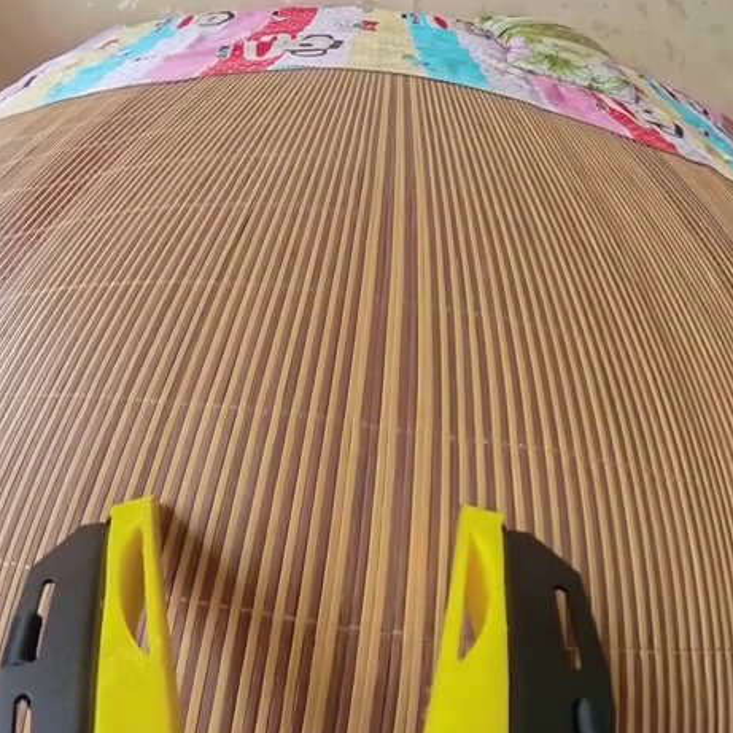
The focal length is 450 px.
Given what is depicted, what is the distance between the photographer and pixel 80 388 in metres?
0.195

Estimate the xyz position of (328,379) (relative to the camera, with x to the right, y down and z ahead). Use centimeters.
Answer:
(-1.7, 0.6, 20.7)

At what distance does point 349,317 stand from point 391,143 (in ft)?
0.805

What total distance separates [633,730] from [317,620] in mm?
130

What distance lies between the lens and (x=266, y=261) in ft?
0.871

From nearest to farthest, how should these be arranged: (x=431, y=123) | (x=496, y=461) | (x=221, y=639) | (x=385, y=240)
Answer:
(x=221, y=639) → (x=496, y=461) → (x=385, y=240) → (x=431, y=123)

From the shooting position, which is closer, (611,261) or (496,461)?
(496,461)

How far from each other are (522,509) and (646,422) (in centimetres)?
9.9

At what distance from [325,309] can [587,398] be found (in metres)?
0.141

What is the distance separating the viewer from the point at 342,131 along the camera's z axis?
0.415 meters

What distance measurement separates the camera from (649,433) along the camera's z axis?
0.685 feet

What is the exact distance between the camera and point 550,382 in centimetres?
22.1

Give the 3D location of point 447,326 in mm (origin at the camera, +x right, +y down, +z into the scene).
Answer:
(42, -22, 238)

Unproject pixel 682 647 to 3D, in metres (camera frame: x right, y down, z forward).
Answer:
(0.137, 0.102, 0.135)

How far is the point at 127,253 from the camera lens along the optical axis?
0.892 feet

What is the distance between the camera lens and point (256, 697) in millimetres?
114

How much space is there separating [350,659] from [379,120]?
0.474 meters

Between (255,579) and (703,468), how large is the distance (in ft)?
0.751

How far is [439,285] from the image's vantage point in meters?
0.262

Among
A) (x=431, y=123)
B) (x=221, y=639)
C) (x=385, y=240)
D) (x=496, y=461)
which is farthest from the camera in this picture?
(x=431, y=123)

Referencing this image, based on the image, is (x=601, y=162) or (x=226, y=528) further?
(x=601, y=162)

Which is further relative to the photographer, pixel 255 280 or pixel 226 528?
pixel 255 280

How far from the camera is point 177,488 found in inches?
6.43
